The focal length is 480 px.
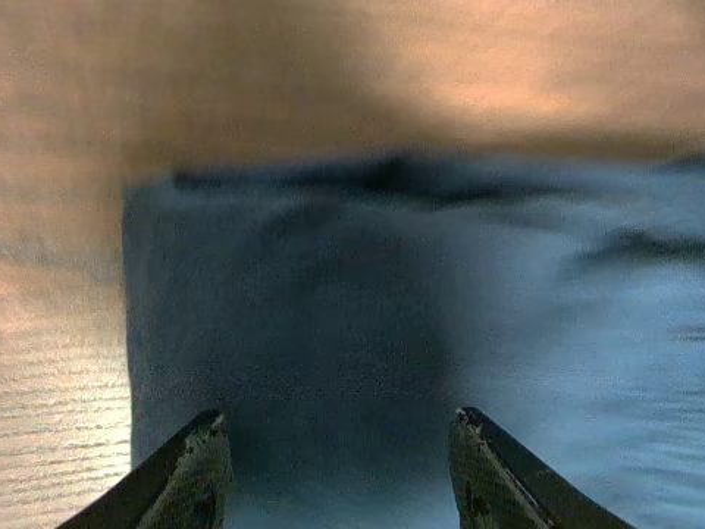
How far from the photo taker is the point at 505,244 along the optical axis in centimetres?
16.2

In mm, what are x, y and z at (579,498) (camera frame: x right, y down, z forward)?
(30, 31, 62)

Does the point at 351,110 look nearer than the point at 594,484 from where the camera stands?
Yes

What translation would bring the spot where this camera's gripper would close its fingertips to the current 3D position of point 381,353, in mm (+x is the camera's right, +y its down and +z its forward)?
(12, -6, 55)

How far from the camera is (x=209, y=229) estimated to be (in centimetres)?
13.4

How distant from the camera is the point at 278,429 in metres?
0.14

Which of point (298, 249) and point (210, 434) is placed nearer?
point (210, 434)

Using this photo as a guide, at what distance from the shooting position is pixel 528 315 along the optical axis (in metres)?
0.17

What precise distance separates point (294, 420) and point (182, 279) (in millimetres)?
53

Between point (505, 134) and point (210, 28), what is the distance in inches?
3.88

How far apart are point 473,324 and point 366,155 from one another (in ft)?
0.22

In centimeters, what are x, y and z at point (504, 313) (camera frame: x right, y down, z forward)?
(5.2, 1.7, 16.5)

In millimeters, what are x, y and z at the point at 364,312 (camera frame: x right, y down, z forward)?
(4, 15, 148)

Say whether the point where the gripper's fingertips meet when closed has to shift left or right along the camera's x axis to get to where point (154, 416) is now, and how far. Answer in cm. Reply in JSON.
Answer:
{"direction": "left", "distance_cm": 5.2}

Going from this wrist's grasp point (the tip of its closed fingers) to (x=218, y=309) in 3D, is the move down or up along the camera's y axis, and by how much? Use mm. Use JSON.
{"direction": "up", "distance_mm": 21}

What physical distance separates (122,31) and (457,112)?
0.10m

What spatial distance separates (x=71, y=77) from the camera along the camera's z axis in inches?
4.91

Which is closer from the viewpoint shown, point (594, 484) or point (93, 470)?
point (93, 470)

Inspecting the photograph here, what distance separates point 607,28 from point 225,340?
0.17 meters

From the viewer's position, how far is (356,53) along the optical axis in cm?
14.6

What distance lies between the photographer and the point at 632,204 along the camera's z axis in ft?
0.58

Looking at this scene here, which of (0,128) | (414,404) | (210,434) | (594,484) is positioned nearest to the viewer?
(210,434)

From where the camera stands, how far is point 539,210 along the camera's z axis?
165 millimetres

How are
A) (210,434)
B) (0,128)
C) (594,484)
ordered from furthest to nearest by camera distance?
(594,484) > (0,128) > (210,434)

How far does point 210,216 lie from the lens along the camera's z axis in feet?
0.44

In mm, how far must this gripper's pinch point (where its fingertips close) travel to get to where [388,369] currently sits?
58

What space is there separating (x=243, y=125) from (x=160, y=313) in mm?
59
